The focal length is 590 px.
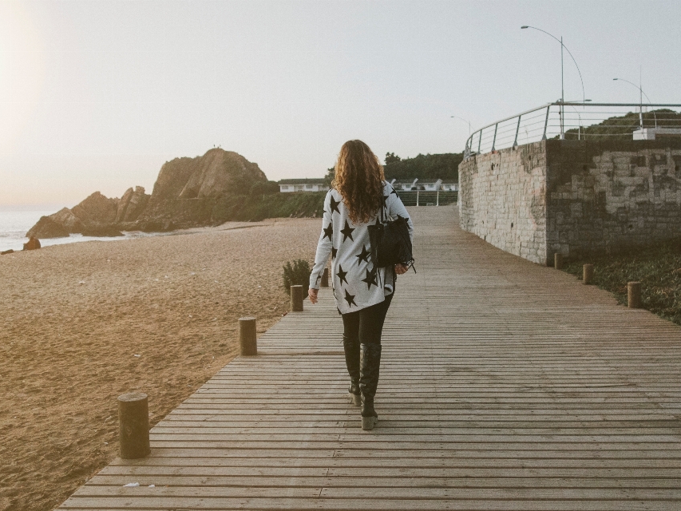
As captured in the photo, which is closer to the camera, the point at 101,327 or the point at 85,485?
the point at 85,485

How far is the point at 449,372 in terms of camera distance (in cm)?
544

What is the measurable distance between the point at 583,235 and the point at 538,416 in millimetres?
10251

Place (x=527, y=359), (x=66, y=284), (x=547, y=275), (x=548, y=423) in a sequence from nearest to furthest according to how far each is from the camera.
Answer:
(x=548, y=423)
(x=527, y=359)
(x=547, y=275)
(x=66, y=284)

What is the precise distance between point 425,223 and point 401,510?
24.1 meters

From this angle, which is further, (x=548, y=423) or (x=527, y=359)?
(x=527, y=359)

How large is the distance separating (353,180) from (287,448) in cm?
170

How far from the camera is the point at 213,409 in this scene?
4.45 metres

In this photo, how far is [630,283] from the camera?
336 inches

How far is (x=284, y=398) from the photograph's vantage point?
4.74 meters

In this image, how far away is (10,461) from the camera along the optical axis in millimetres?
4454

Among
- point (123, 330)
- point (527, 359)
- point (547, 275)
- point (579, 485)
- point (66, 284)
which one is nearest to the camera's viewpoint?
point (579, 485)

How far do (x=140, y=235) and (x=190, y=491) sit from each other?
55706 millimetres

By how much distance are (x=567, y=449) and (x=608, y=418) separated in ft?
2.44

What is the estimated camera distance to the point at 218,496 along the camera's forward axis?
10.1 ft

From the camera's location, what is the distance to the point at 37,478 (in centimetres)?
412

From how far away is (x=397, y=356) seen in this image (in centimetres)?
609

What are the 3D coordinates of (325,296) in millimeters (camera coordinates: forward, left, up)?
(10251, 261, -709)

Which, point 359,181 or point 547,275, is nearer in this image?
point 359,181

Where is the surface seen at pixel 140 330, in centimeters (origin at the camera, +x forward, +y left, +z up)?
(969, 325, -123)

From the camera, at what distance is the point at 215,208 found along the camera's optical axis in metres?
74.4

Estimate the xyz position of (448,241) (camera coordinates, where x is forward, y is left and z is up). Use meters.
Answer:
(19.16, -3.48, 0.45)

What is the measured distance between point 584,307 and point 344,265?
6137 mm
